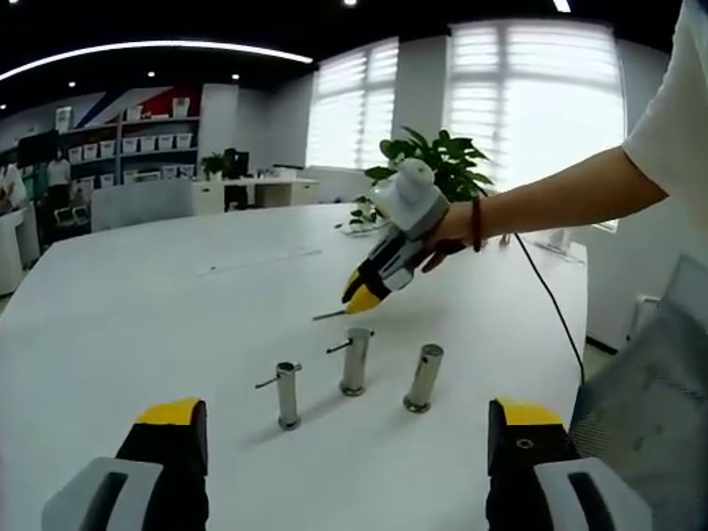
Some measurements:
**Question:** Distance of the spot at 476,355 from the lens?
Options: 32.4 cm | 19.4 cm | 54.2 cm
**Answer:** 32.4 cm

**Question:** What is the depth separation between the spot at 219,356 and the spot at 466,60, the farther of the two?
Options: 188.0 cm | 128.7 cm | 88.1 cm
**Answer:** 188.0 cm

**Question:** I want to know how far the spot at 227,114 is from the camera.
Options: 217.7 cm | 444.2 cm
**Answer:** 444.2 cm

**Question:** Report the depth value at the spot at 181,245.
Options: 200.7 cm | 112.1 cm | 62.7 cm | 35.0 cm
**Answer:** 62.7 cm

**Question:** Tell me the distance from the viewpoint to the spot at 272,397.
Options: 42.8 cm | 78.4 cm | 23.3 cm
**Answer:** 23.3 cm

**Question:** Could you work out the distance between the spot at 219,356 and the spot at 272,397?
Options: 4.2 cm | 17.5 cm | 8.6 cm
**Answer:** 8.6 cm

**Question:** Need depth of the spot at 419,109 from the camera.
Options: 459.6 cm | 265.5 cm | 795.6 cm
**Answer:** 265.5 cm

